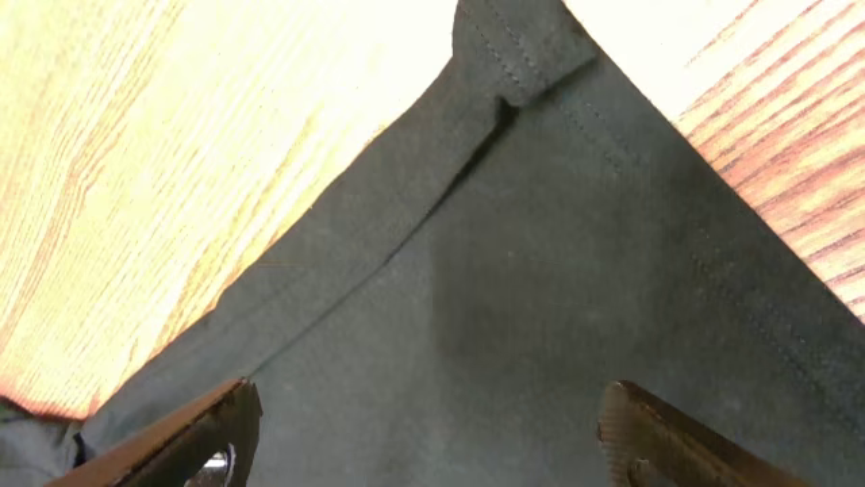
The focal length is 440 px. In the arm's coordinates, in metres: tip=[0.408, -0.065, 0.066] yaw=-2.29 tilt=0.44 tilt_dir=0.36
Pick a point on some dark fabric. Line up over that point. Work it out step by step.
Dark fabric: at (530, 259)
Spot straight below the gripper: (506, 295)
Gap right in the image ≈ 0.008 m
Gap up in the image ≈ 0.015 m
Image right, in the arm's axes = (cos(yaw), sin(yaw)) = (cos(-2.29), sin(-2.29)) = (-0.659, -0.752)
Image up, in the arm's axes = (-sin(yaw), cos(yaw)) = (0.752, -0.659)
Move = gap right × image right + gap up × image up = 0.008 × (-0.659, -0.752) + 0.015 × (0.752, -0.659) = (0.006, -0.016) m
Goal = tip + move = (0.408, -0.065) + (0.006, -0.016) = (0.414, -0.081) m
Distance to move = √(0.006² + (-0.016)²) = 0.017 m
Lined up before the move (within 0.02 m)? 0.017 < 0.02, so yes
